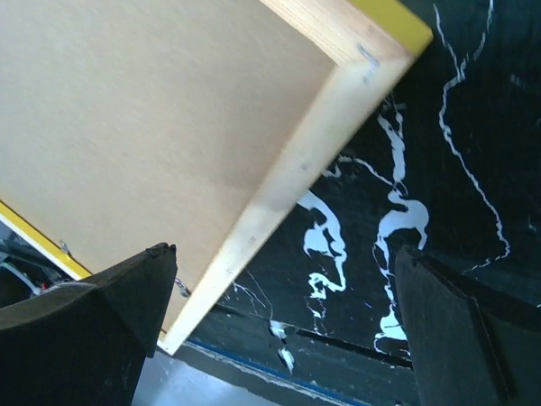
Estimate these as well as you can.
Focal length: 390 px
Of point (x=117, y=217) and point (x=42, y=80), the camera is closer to point (x=42, y=80).
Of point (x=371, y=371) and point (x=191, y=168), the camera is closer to point (x=191, y=168).
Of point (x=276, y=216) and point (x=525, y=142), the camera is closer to point (x=525, y=142).
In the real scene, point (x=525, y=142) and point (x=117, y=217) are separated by 239 millimetres, point to point.
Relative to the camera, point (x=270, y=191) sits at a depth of 173 millimetres.
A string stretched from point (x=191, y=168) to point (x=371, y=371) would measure 160 millimetres.
